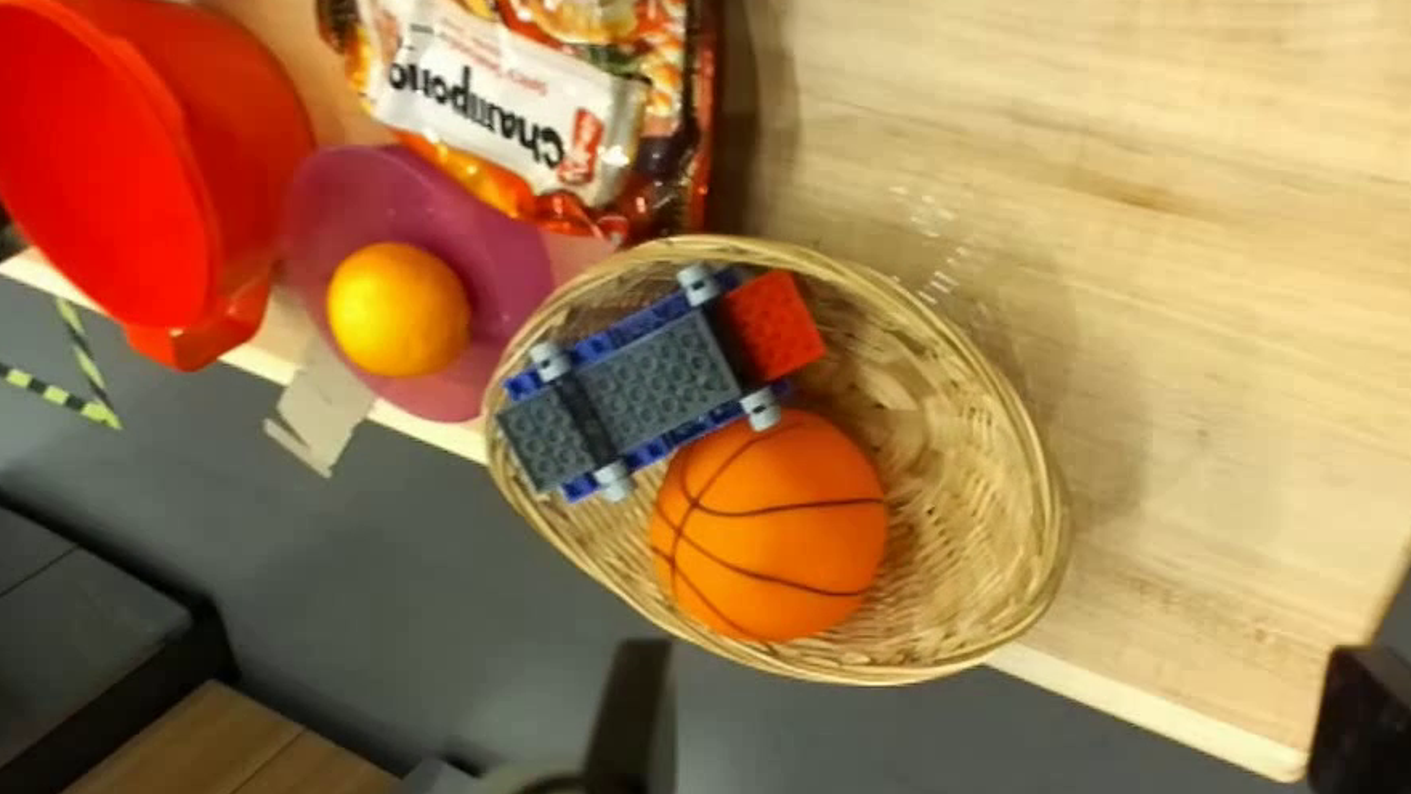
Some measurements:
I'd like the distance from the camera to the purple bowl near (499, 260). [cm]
46.9 cm.

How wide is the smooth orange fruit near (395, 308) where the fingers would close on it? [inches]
2.3 in.

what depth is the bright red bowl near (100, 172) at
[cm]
54.4 cm.

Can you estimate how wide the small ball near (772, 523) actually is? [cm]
8.5 cm.

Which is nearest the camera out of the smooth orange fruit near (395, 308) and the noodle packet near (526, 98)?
The noodle packet.

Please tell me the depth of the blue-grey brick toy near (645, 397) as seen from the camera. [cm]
39.3 cm.

